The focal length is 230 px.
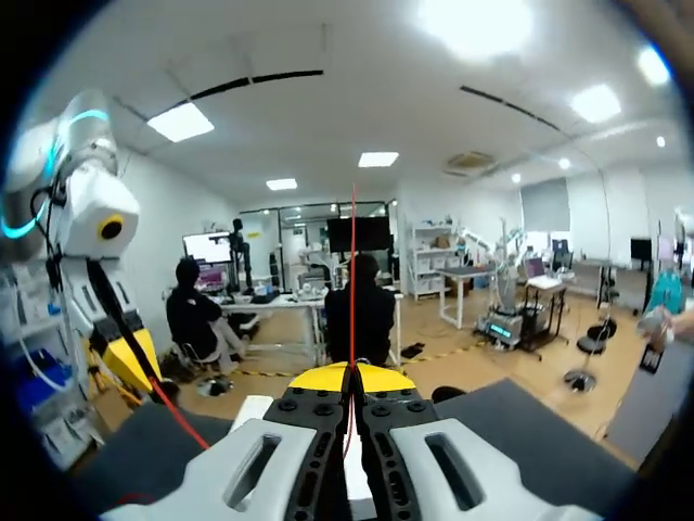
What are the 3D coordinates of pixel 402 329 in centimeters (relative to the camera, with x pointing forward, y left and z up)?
(303.3, -69.1, -88.5)

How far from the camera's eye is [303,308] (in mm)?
1876

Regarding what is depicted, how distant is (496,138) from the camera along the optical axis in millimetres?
2402

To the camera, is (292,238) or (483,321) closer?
(483,321)

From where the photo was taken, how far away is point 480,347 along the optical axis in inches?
85.36

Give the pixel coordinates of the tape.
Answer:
(352, 271)

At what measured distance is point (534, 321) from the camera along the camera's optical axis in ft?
5.907

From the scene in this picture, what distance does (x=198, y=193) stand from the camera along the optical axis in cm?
346.5

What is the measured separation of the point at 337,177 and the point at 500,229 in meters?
4.077

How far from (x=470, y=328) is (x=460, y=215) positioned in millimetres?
2970

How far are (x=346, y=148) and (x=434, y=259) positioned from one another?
9.308 ft

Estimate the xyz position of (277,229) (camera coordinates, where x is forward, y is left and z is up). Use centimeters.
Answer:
(531.6, 184.6, 87.2)

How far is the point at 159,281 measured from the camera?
2265 mm

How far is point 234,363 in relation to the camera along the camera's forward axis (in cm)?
203.3

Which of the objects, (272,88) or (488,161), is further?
(488,161)

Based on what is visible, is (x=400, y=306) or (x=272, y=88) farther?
(x=400, y=306)

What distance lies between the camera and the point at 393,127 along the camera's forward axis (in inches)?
96.55

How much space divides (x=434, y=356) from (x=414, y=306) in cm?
191.4
